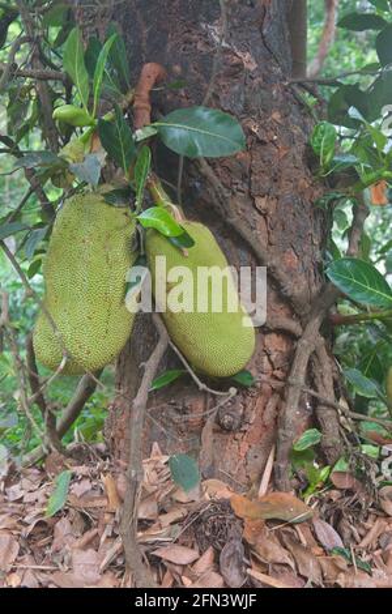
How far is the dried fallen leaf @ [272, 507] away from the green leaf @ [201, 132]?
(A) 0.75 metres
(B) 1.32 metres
A
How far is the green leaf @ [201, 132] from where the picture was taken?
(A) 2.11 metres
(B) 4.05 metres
A
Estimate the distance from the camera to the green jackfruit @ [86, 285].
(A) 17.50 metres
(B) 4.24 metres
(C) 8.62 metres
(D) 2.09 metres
D
